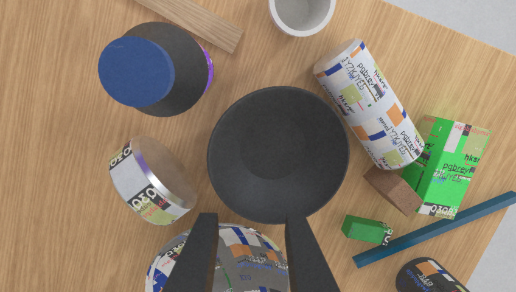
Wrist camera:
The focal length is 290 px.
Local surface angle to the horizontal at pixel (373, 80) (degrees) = 20
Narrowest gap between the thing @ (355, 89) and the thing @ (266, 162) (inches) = 0.4
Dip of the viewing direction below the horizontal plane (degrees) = 74
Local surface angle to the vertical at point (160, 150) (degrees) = 0
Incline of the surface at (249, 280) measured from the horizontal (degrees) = 41
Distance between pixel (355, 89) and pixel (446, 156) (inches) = 5.0
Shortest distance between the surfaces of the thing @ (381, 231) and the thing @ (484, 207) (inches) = 0.5
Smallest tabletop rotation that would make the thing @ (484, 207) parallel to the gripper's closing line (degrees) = 22
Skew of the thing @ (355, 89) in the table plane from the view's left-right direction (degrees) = 52
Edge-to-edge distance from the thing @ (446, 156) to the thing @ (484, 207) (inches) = 1.4
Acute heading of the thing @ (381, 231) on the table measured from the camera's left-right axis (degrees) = 16
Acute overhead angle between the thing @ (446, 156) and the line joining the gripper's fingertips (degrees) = 77
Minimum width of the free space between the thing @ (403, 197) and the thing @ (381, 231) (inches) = 1.3
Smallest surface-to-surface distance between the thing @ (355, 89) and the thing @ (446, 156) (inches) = 0.6
